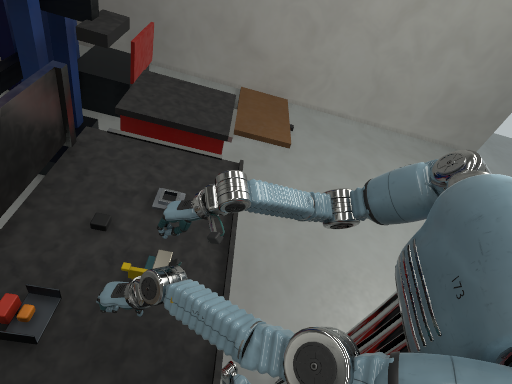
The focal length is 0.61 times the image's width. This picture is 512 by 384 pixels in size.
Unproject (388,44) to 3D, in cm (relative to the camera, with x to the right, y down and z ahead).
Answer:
(148.2, -165.0, 357.2)

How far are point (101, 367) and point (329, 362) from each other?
1.998 feet

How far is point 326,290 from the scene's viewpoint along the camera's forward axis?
2.143 meters

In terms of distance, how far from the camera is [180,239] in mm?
1074

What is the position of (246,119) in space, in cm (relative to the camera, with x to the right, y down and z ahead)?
(-10.0, -76.5, 336.8)

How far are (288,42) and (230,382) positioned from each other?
132.69 inches

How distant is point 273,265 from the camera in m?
2.174

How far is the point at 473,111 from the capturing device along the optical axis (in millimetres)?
4073

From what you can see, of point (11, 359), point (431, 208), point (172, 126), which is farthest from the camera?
point (172, 126)

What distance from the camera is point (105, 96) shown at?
2.762 metres

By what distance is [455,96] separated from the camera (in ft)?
12.954

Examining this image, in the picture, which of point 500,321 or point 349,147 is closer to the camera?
point 500,321

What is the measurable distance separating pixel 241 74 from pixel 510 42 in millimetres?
3004

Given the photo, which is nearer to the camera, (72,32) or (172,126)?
(172,126)

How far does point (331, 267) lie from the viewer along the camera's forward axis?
2300 mm

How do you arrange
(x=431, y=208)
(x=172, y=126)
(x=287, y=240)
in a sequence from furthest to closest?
(x=287, y=240) > (x=172, y=126) > (x=431, y=208)

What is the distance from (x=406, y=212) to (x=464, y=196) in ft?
0.571

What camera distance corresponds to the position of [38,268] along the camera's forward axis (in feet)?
2.881

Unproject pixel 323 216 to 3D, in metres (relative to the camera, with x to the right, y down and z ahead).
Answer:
(0.162, 0.059, 0.768)

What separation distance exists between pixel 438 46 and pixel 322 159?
1.881 metres

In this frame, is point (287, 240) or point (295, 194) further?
point (287, 240)

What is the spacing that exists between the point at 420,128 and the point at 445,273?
14.253 feet

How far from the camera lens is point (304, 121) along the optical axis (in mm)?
3825
